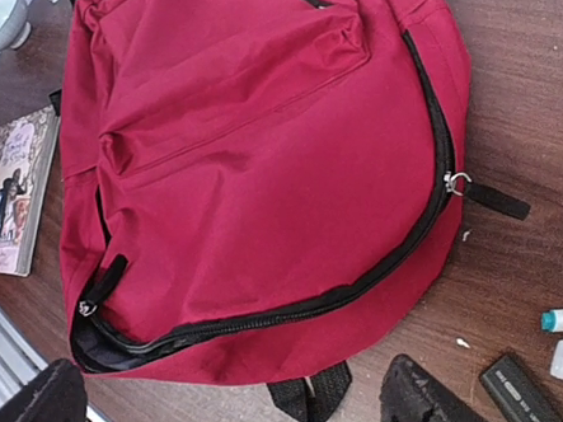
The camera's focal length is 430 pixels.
Query: Scanning sideways across the image, starting from which edge, left or right, would the book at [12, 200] turn up sooner?
Result: left
Query: Should the camera pan left to bring the book to the centre of the shot?
Result: yes
